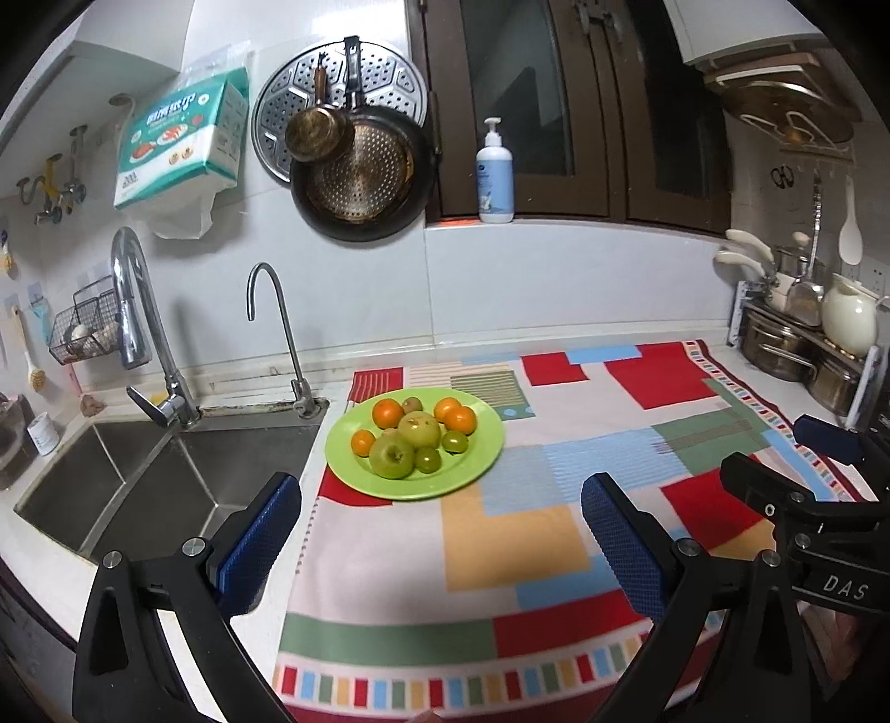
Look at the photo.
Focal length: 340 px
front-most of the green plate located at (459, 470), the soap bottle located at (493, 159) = the green plate
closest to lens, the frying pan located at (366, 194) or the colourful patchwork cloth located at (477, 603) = the colourful patchwork cloth
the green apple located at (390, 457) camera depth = 0.350 metres
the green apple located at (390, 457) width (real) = 0.048 metres
